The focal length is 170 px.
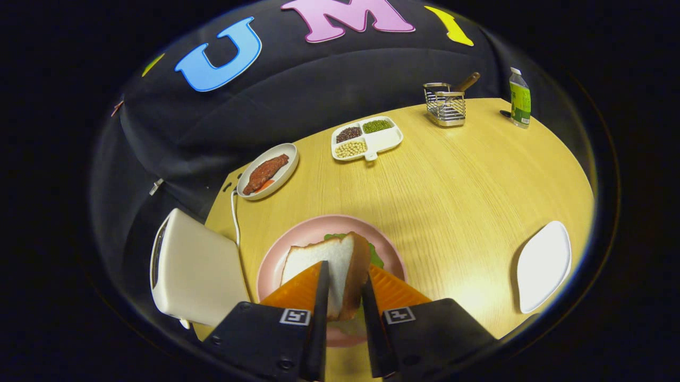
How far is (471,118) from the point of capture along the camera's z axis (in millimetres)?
306

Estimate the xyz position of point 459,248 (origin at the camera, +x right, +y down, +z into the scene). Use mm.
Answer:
(140, 70, 172)

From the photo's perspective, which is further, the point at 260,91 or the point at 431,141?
the point at 260,91

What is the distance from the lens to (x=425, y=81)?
0.382 meters

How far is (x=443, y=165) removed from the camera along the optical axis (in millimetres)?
254

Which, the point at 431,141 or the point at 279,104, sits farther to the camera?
the point at 279,104

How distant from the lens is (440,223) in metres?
0.202

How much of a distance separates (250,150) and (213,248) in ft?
1.589

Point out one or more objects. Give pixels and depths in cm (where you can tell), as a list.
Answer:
- desk (451, 191): 22.2 cm
- empty white tray (543, 265)
- pink plate (276, 260): 20.8 cm
- bread slice (330, 265)
- white toaster (194, 273)

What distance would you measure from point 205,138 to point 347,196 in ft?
2.011

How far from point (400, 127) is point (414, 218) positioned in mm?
271

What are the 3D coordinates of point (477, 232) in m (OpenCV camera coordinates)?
(0.170, 0.051, 0.171)

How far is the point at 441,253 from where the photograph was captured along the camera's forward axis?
0.178 m

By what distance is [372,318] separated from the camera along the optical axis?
6.9cm

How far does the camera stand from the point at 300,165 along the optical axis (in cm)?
40.4

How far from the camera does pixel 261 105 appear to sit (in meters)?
0.417

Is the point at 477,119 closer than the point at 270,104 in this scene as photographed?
Yes
